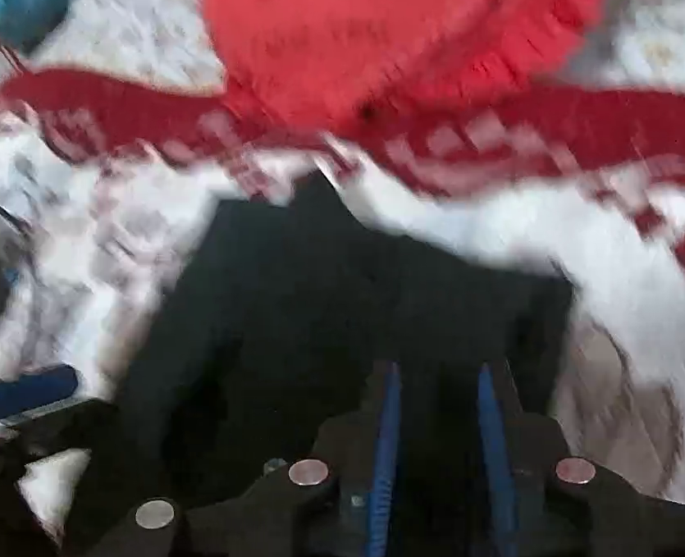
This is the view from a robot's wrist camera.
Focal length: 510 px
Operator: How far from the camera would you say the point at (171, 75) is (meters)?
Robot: About 0.610m.
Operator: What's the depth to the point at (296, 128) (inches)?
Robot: Somewhere near 15.2in.
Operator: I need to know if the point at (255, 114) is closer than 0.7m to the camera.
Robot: yes
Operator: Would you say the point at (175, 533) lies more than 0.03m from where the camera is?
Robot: yes
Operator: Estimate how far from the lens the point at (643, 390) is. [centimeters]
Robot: Depth: 16.5cm.
